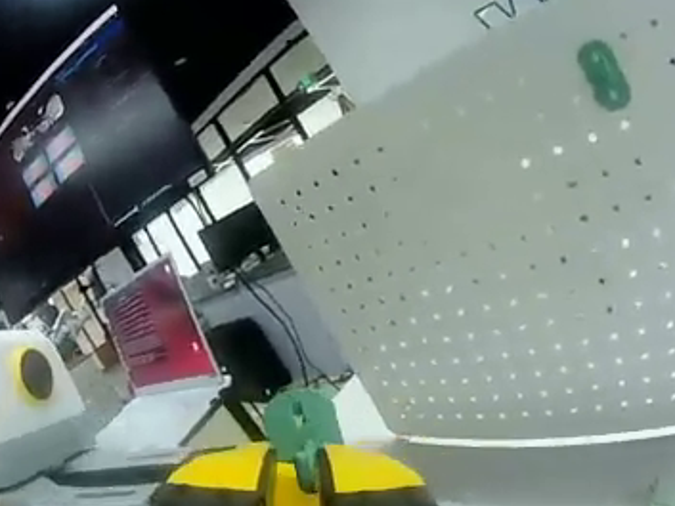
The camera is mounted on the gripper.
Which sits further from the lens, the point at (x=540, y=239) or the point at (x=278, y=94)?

point at (x=278, y=94)

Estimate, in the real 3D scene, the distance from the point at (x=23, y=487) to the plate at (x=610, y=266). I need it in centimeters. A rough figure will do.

36

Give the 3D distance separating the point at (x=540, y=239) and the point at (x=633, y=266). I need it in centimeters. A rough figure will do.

8

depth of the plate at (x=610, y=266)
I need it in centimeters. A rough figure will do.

25

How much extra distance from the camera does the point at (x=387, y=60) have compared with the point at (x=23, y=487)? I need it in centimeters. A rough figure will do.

249

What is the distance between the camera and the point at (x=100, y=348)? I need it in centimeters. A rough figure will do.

414

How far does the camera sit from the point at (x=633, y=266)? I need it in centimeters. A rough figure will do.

24

